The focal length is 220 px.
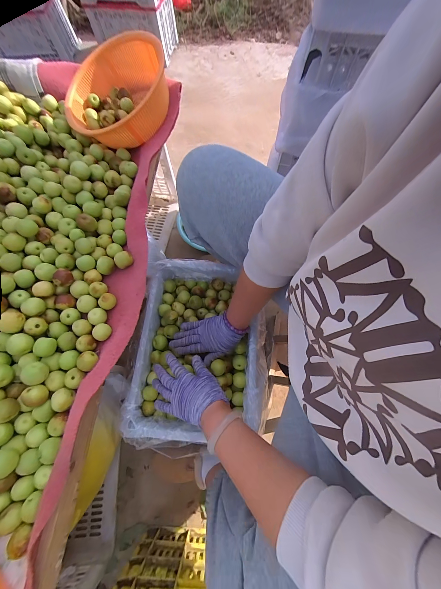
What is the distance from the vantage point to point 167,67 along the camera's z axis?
104.4cm

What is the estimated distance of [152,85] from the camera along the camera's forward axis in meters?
0.540

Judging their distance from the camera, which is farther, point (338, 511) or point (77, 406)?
point (77, 406)

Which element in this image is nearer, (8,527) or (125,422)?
(8,527)

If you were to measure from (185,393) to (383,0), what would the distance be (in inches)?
31.09

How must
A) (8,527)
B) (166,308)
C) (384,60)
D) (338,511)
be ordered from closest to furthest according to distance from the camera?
1. (384,60)
2. (338,511)
3. (8,527)
4. (166,308)

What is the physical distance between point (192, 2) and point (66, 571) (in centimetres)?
192.7

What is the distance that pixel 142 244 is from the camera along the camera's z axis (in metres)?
0.454

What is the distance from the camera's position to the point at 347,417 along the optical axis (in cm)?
20.8

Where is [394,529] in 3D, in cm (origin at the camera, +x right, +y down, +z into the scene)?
(13.1, 17.6, 16.7)

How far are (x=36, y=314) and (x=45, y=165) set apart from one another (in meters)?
0.340

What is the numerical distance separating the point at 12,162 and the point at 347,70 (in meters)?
0.731

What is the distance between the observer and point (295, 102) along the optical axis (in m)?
0.533

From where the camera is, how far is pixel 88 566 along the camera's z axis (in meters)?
0.542

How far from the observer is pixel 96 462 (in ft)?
1.719

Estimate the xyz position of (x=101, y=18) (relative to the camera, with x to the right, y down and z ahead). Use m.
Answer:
(-0.492, -1.138, 0.918)

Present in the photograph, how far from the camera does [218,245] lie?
438 millimetres

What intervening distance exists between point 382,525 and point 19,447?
46.2 centimetres

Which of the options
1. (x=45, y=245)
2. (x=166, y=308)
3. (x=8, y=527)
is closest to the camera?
(x=8, y=527)

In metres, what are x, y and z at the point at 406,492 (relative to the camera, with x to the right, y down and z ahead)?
(0.128, 0.136, 0.153)

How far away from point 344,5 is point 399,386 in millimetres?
627

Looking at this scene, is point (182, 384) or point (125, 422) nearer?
point (182, 384)

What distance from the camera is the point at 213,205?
374 millimetres
